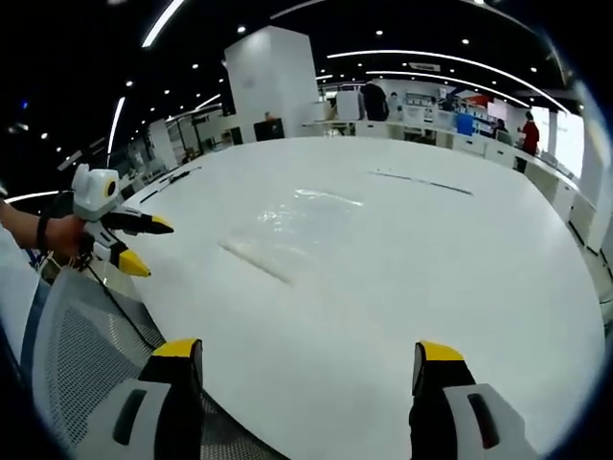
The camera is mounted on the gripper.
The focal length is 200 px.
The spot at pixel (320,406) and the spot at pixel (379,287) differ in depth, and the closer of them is the spot at pixel (320,406).
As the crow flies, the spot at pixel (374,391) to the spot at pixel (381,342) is 5.1cm.
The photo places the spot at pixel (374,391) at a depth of 13.3cm.
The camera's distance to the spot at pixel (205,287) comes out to 26.1cm.
